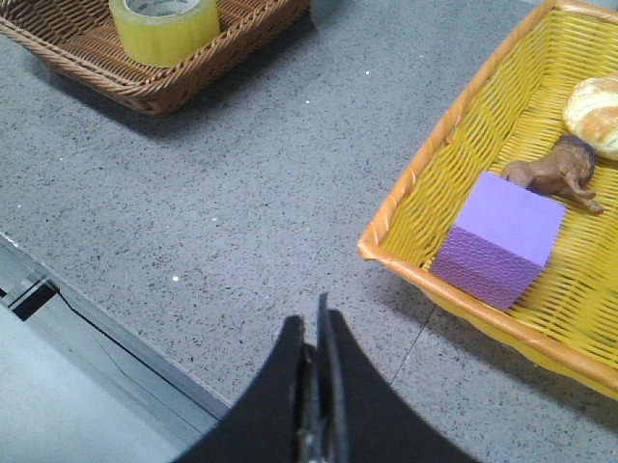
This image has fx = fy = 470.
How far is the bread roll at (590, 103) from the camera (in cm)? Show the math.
Actual size ≈ 6.4 cm
Endpoints: (590, 78), (590, 146)
Size in the image = 146 - 78 = 68 px
Depth = focal length * actual size / size in the image = 470 * 6.4 / 68 = 44.2 cm
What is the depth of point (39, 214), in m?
0.405
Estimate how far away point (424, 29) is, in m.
0.592
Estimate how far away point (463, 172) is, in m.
0.401
